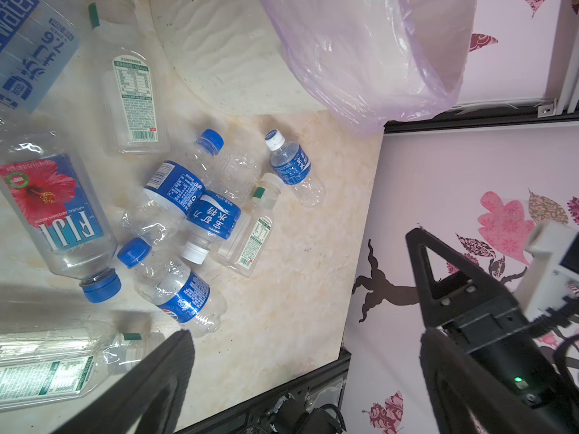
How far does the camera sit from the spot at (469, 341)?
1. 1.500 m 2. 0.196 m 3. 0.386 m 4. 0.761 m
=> 2
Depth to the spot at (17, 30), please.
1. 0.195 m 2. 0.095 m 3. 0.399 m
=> 1
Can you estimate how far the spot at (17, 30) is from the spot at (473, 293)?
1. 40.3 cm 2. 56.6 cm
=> 1
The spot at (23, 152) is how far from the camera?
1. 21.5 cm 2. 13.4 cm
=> 1
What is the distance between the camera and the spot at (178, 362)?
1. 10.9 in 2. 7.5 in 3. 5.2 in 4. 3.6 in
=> 4
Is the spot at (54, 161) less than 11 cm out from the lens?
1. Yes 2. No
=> 2
